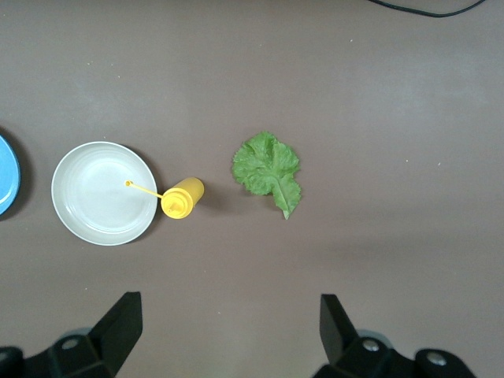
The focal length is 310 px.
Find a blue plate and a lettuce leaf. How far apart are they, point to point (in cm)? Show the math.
Blue plate: at (9, 165), depth ≈ 56.6 cm
Lettuce leaf: at (264, 163), depth ≈ 56.9 cm
Difference across the image ≈ 47.9 cm
Depth difference = 56.9 − 56.6 = 0.3 cm
Distance = √(difference across the image² + depth difference²) = √(47.9² + 0.3²) = 47.9 cm
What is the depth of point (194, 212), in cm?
59.7
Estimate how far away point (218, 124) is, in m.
0.57
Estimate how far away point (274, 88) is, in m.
0.56
